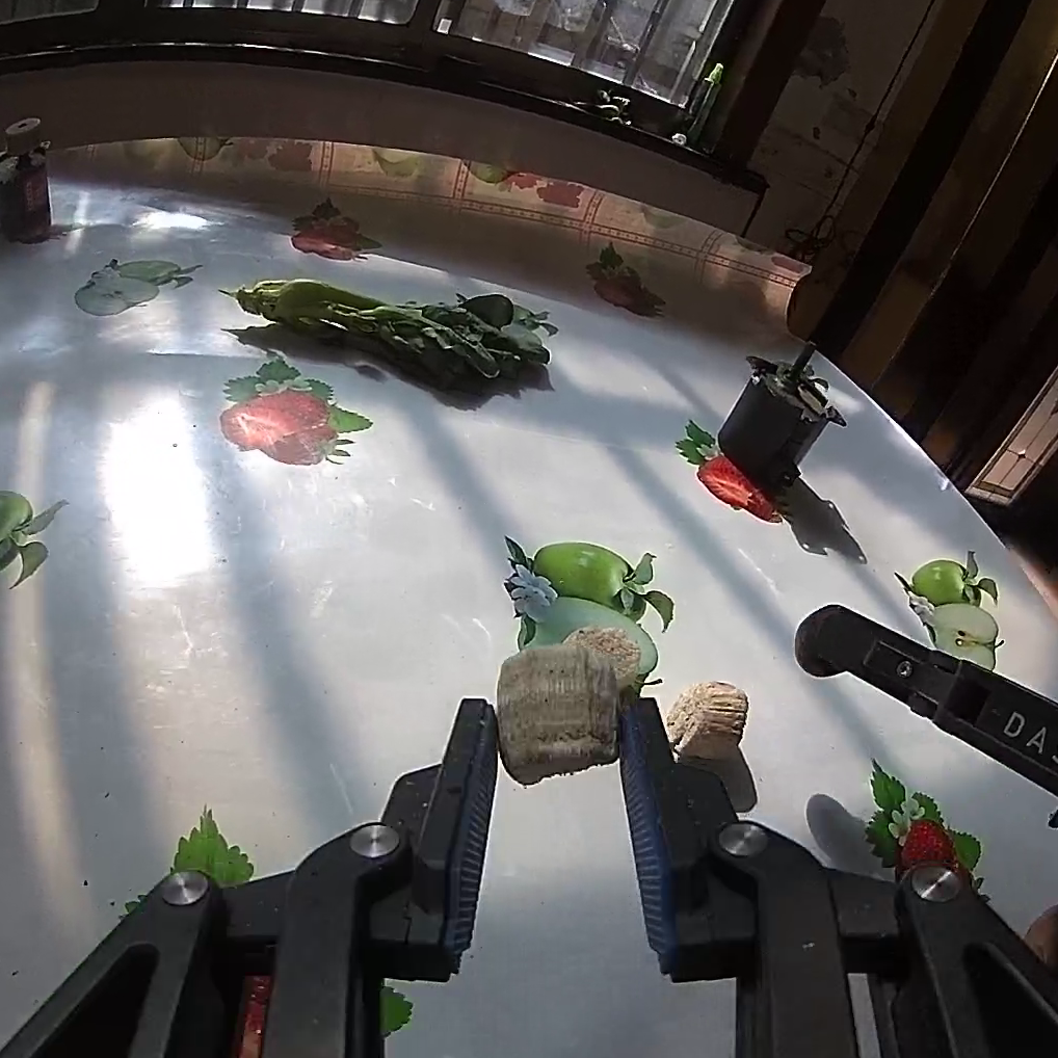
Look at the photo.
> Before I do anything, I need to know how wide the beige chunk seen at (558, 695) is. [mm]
Around 21 millimetres.
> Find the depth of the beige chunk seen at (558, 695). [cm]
Around 11.3 centimetres.
